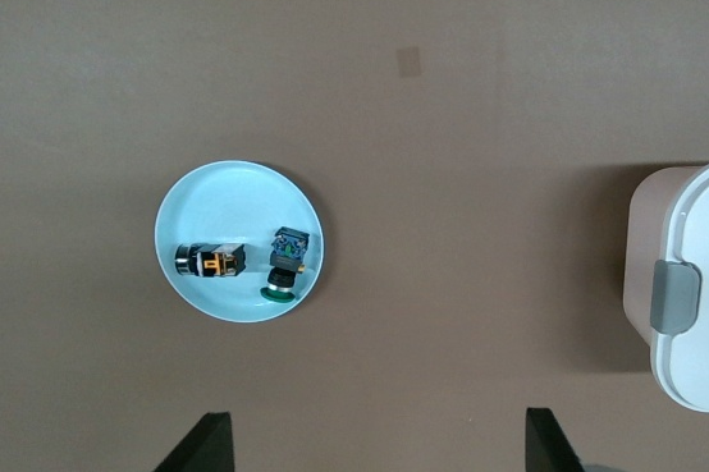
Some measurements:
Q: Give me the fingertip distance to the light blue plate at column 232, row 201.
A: 17.5 in away.
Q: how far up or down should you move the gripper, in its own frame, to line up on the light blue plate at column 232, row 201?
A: You'd move 2.4 in up.
